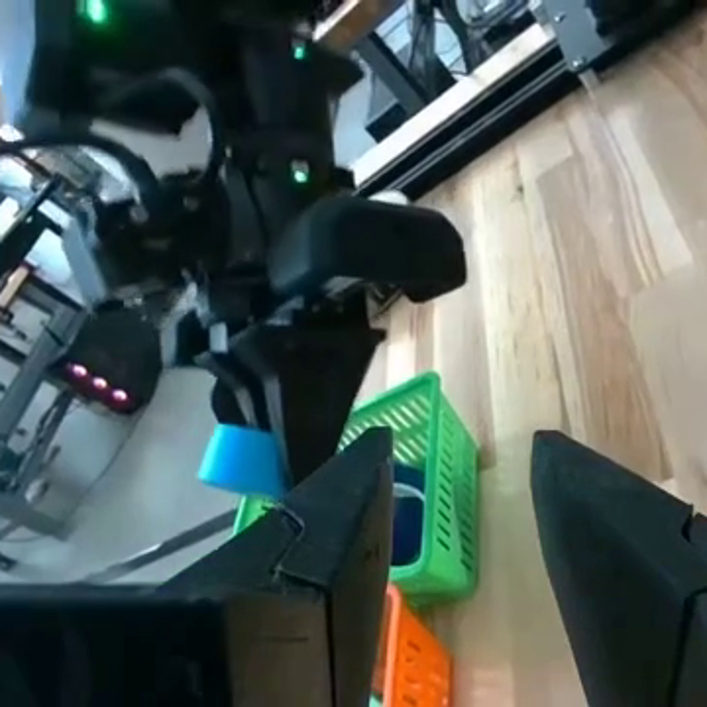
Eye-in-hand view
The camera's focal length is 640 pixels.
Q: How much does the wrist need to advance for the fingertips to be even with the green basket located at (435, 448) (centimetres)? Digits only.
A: 18.7
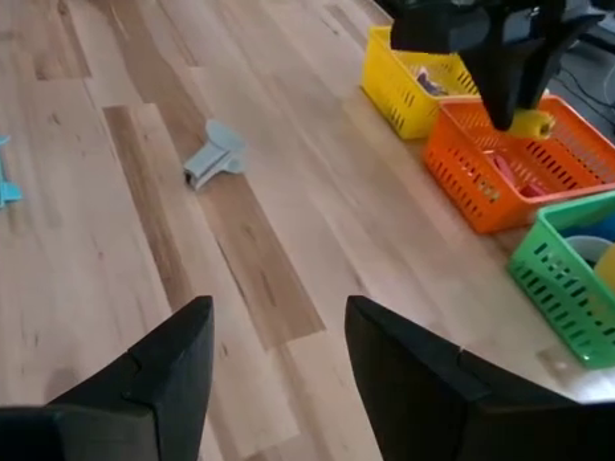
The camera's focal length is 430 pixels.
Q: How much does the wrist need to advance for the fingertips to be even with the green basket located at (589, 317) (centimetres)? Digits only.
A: 14.6
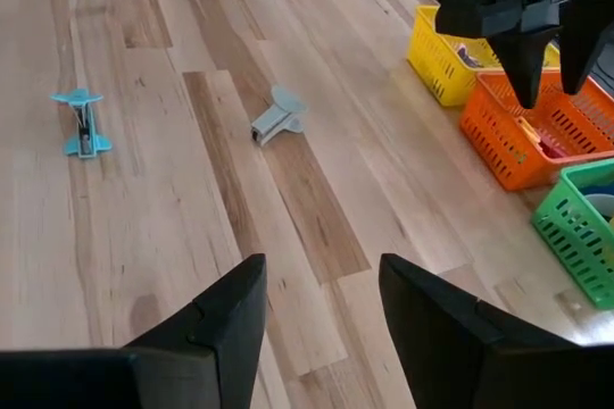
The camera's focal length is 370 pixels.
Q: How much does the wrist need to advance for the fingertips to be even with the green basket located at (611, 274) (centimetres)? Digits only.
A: 13.7
